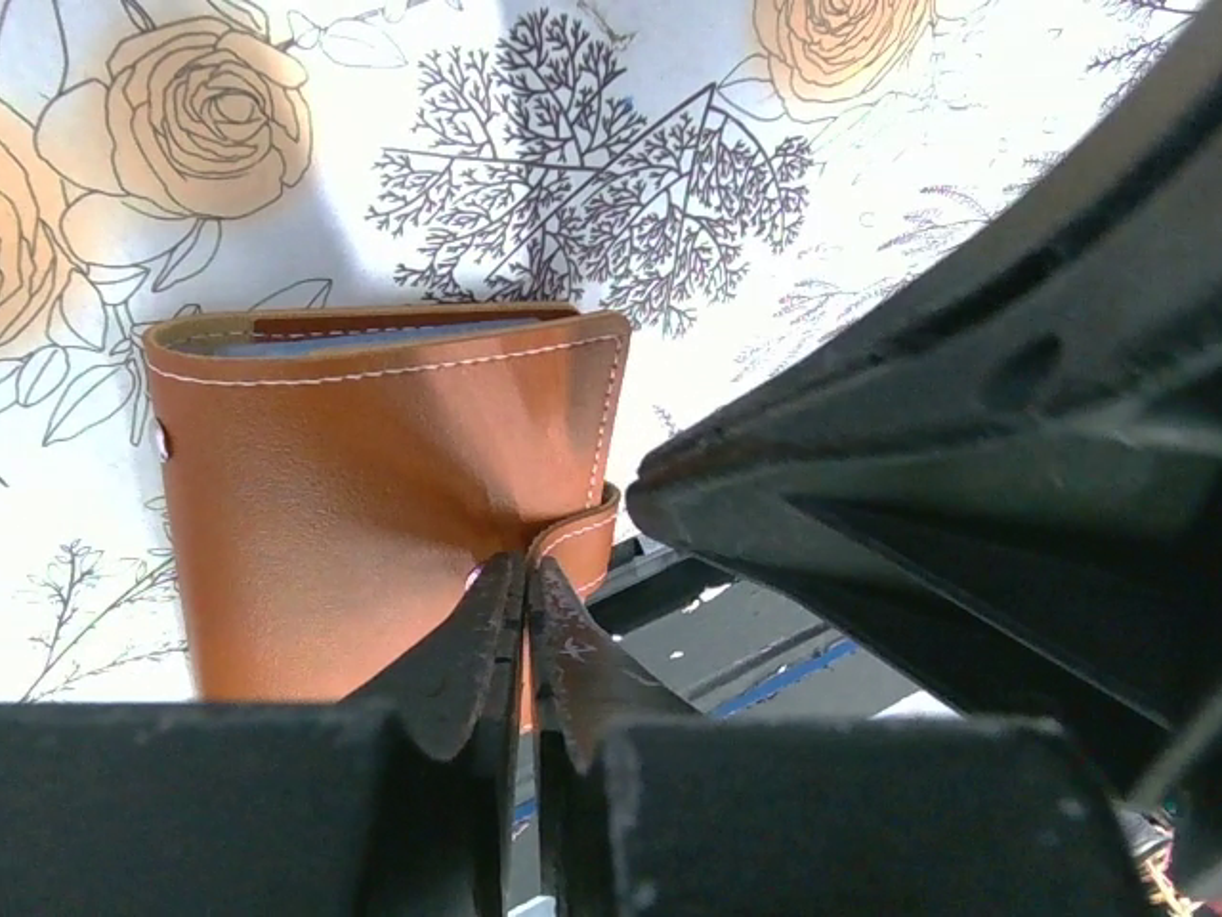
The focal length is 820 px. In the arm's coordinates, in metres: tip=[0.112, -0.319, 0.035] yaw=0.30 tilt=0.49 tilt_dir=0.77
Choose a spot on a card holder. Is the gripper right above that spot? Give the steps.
Card holder: pixel (386, 434)
Spot straight below the gripper: (505, 544)
Offset right in the image ~ -0.020 m
Offset up in the image ~ 0.031 m
Image right, in the arm's axes = (cos(yaw), sin(yaw)) = (cos(0.30), sin(0.30)) = (0.955, 0.296)
Image up, in the arm's axes = (-sin(yaw), cos(yaw)) = (-0.296, 0.955)
Move = offset right * image right + offset up * image up = -0.020 * (0.955, 0.296) + 0.031 * (-0.296, 0.955) = (-0.028, 0.024) m
Goal = tip + move = (0.112, -0.319) + (-0.028, 0.024) = (0.084, -0.295) m
Distance to move = sqrt((-0.028)**2 + 0.024**2) = 0.037 m
Lined up (within 0.02 m)? 0.037 >= 0.02, so no
